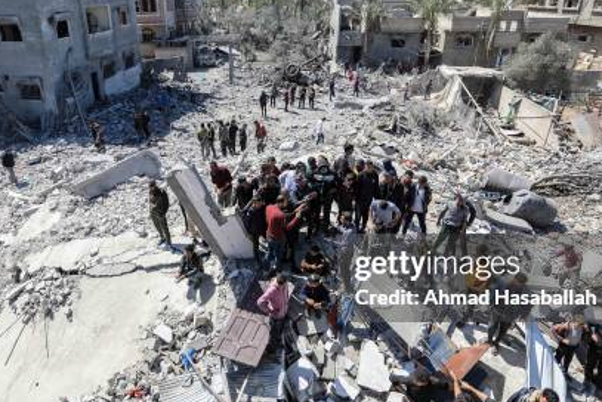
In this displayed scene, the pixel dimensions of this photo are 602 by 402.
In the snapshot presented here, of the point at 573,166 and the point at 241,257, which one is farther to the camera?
the point at 573,166

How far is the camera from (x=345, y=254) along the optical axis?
718cm

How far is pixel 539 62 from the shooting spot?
23.8 meters

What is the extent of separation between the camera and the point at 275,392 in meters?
5.49

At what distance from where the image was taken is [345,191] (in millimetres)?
7625

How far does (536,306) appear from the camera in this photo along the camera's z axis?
21.6 feet

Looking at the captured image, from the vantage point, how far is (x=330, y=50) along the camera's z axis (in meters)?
33.0

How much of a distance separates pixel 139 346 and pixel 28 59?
662 inches

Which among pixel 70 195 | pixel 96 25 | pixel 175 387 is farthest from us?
pixel 96 25

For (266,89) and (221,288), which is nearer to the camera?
(221,288)

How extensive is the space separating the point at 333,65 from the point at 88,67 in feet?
55.6

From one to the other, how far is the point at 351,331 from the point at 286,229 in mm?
1685

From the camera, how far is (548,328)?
6.55 metres

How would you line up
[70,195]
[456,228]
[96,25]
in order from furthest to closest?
[96,25], [70,195], [456,228]

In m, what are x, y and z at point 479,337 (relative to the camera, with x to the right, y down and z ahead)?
(2.41, 1.85, 6.38)

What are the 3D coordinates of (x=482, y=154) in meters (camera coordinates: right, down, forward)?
(5.52, -1.46, 14.06)

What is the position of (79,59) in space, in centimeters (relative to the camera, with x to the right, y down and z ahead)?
(-1086, -691, 2011)

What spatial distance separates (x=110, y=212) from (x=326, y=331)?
21.2 ft

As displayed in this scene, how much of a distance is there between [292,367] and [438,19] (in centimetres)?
2948

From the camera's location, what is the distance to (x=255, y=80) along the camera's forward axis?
29802 mm

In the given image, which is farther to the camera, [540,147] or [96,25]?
[96,25]

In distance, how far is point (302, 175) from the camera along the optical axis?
295 inches

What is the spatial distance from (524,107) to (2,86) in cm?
2217
